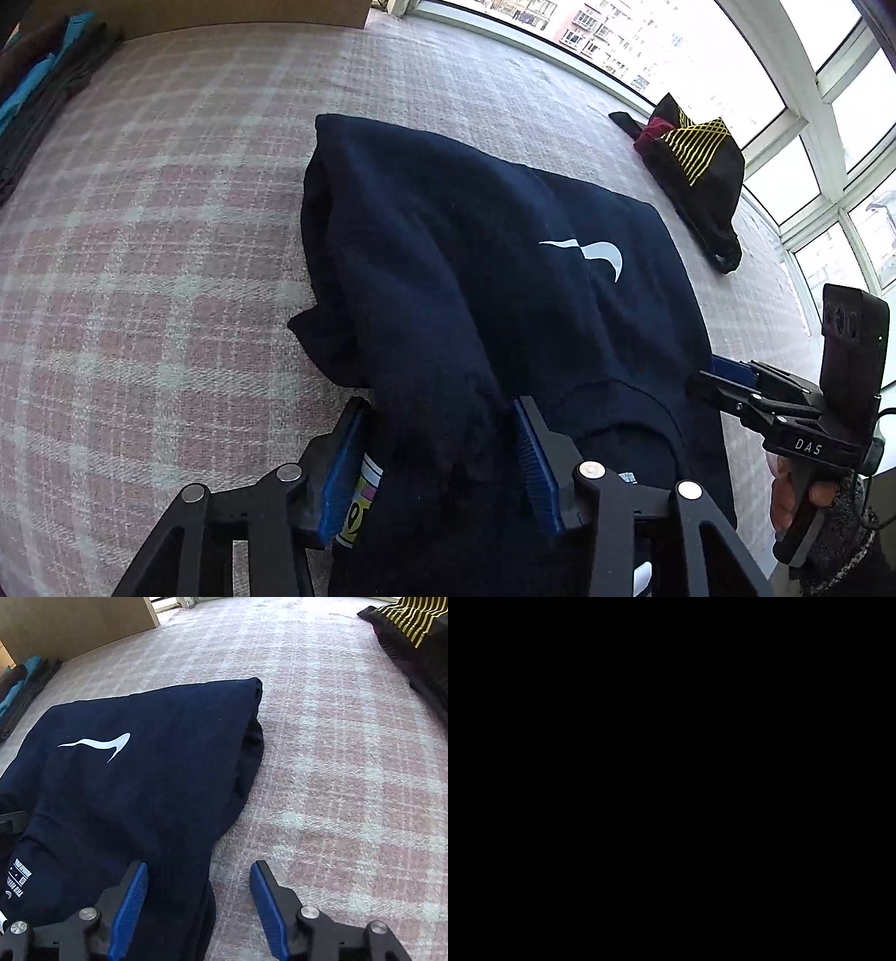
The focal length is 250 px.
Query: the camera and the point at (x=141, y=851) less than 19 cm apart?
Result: Yes
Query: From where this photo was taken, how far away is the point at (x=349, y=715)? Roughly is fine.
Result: 17 cm
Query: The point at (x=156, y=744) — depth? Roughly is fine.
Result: 17 cm
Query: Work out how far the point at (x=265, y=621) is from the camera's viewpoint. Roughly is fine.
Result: 30 cm
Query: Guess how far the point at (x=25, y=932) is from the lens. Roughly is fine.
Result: 5 cm
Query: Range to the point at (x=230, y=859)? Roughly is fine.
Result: 13 cm
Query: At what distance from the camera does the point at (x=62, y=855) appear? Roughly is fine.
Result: 14 cm
